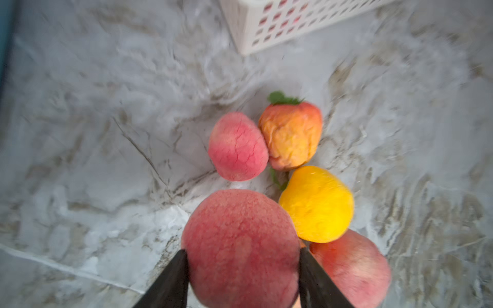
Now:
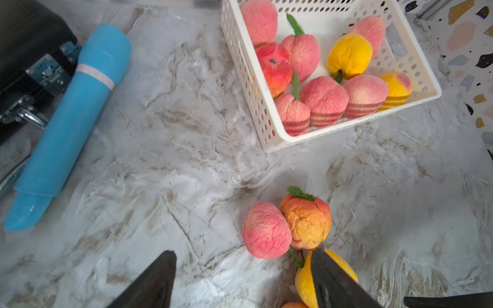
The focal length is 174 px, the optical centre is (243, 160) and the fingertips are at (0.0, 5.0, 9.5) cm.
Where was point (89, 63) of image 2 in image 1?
out of view
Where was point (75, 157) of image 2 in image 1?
[0, 75]
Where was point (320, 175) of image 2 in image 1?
[319, 83]
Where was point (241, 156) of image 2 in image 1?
[209, 64]
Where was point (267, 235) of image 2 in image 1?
[229, 147]
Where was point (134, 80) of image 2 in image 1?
out of view
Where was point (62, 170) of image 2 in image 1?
out of view
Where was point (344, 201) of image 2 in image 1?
[352, 116]
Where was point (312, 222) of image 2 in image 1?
[292, 130]
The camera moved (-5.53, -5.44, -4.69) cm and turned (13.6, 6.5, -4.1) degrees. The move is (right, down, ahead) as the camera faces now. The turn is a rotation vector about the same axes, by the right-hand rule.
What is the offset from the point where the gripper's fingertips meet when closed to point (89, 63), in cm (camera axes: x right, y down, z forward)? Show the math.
Match in image 1: out of view, so can't triangulate
Estimated depth ≈ 19.7 cm
Right of the camera ≈ -17.6 cm
Down from the camera ≈ -10.4 cm
From the fingertips = (right, down, depth) - fingertips = (-17.6, -10.4, 19.7) - (0.0, 5.0, 9.5) = (-17.6, -15.4, 10.2) cm
Between the fingers? no
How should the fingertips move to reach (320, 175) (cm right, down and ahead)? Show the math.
Match in image 1: (319, 83)
Lens distortion: small, but non-square pixels can throw off triangulation
Estimated depth ≈ 29.7 cm
Right of the camera = (x - centre x) · depth / focal length = (320 - 243) · 29.7 / 174 = 13.1 cm
Down from the camera = (y - centre y) · depth / focal length = (175 - 160) · 29.7 / 174 = 2.6 cm
From the fingertips = (right, down, depth) - fingertips = (13.1, 2.6, 29.7) - (0.0, 5.0, 9.5) = (13.1, -2.4, 20.2) cm
Between the fingers? no
